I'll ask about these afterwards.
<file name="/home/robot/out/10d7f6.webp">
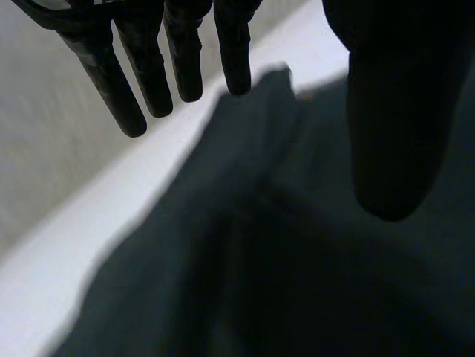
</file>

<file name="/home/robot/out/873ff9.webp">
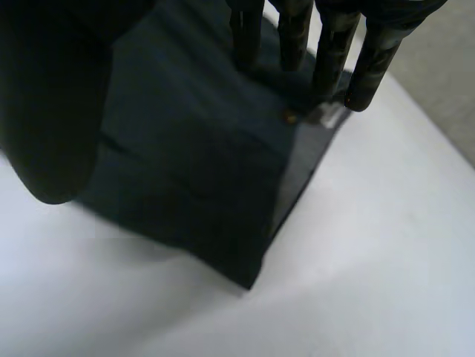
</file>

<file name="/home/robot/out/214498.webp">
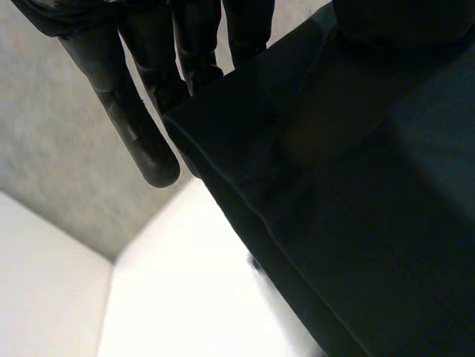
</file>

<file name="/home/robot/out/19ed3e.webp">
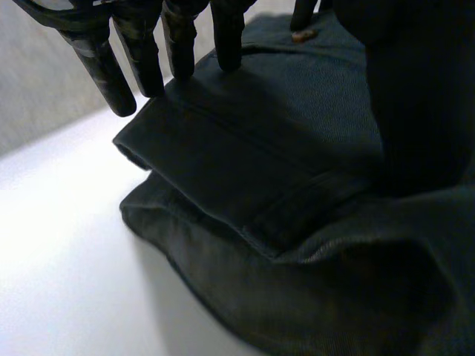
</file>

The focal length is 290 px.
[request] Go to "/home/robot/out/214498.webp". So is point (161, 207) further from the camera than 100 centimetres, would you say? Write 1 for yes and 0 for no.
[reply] 0
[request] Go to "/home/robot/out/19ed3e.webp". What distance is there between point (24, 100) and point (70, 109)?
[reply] roughly 6.7 centimetres
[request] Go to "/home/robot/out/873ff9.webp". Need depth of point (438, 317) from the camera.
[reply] Maybe 25.6 centimetres.
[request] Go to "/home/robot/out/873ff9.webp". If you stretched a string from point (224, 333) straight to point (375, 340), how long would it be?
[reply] Around 12.1 centimetres, point to point.
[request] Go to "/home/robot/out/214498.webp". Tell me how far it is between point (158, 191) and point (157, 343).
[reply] Roughly 39.7 centimetres in a straight line.
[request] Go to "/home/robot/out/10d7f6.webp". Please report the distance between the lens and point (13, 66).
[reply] I'd estimate 58.0 centimetres.
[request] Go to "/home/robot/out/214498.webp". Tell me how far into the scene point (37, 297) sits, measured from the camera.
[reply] Approximately 47.8 centimetres.
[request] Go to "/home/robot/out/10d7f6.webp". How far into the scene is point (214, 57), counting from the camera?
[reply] Roughly 78.3 centimetres from the viewpoint.
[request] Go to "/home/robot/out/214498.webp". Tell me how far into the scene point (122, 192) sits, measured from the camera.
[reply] Depth: 69.4 centimetres.
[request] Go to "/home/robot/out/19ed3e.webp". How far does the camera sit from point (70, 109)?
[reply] 51.8 centimetres.
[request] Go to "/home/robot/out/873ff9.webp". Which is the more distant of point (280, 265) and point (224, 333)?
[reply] That would be point (280, 265).
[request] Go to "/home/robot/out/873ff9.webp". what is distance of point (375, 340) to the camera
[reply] Looks like 21.0 centimetres.
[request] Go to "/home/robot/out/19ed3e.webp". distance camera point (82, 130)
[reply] Close to 46.4 centimetres.
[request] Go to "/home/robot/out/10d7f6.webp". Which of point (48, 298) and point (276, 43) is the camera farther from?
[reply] I think point (276, 43).
